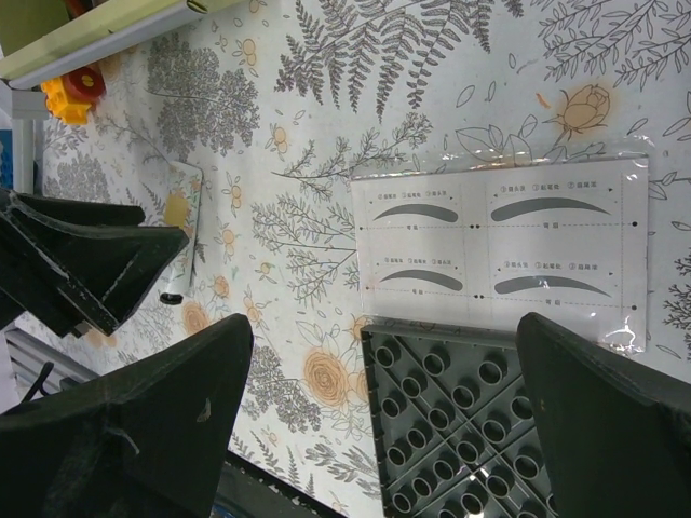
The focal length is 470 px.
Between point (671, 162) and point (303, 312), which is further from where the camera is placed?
point (303, 312)

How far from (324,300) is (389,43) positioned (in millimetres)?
158

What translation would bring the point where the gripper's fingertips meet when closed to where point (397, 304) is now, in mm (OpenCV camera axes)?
(18, 6, 120)

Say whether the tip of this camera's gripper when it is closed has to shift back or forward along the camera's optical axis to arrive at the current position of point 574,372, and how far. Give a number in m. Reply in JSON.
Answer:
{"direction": "back", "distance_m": 0.050}

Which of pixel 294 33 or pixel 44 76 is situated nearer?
pixel 294 33

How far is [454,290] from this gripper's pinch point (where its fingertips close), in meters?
0.104

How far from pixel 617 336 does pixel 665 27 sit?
0.125m

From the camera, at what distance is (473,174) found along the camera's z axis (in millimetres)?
222

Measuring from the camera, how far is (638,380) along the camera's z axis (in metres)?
0.082

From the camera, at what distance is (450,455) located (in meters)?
0.256

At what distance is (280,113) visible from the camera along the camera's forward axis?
29.8 cm

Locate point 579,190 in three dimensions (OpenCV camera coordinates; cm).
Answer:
(10.1, -3.0, 19.4)

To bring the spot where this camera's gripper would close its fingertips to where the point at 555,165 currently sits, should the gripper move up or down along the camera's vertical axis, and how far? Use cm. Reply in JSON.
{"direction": "up", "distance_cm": 6.1}

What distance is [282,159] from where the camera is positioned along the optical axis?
0.305 metres

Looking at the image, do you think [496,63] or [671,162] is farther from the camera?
[496,63]

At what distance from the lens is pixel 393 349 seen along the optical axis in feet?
0.871

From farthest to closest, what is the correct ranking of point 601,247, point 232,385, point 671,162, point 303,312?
point 303,312, point 601,247, point 671,162, point 232,385

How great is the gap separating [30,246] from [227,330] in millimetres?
191

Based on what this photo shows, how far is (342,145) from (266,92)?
0.070 m

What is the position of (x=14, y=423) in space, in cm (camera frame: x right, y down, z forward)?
(-4.4, 2.2, 6.5)

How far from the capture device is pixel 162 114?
378mm

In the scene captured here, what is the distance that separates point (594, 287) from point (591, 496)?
12.7 cm

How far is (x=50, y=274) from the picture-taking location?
27.1 cm

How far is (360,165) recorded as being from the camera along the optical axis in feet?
0.875

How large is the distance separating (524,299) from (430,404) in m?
0.084

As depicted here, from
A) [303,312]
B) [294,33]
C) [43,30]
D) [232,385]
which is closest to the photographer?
[232,385]

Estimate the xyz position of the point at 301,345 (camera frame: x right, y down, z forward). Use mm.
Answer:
(-30, 61, 329)
